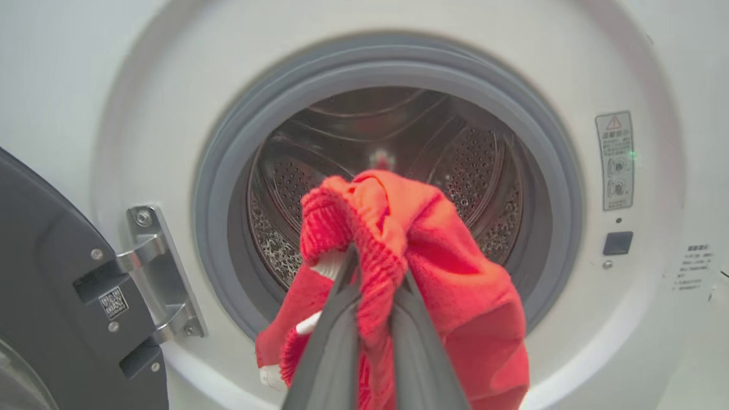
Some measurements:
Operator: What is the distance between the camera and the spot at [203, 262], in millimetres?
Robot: About 285 millimetres.
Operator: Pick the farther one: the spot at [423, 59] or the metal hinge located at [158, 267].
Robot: The metal hinge located at [158, 267].
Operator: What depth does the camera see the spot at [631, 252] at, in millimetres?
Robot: About 245 millimetres.
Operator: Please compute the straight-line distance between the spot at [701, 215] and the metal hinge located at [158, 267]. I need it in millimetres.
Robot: About 450 millimetres.
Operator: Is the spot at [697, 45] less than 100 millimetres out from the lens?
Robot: No.
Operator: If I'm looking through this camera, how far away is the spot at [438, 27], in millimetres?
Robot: About 198 millimetres.
